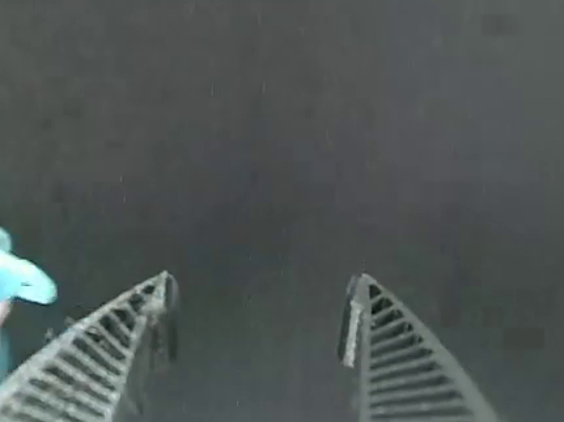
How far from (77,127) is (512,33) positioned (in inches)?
10.28

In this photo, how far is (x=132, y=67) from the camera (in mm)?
327

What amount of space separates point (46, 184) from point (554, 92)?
0.979 feet

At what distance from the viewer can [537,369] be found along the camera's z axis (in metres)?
0.345

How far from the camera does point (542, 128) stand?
0.365 metres

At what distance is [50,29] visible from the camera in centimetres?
32.1

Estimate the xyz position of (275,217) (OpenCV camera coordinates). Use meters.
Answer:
(-0.004, 0.004, 0.333)

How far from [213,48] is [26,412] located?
27.9 centimetres

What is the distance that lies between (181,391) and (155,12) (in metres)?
0.211

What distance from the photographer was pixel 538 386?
1.129 ft

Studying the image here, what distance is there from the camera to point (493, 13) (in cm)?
36.8

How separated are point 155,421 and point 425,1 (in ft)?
0.932

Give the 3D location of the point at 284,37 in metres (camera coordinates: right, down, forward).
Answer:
(0.001, -0.101, 0.344)

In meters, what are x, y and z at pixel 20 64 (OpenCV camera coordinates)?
(-0.145, -0.081, 0.316)

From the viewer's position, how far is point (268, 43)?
0.342 metres

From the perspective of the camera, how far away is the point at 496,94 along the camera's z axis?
36.3cm

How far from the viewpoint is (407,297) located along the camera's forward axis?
1.110 ft

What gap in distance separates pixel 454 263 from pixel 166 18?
0.214m
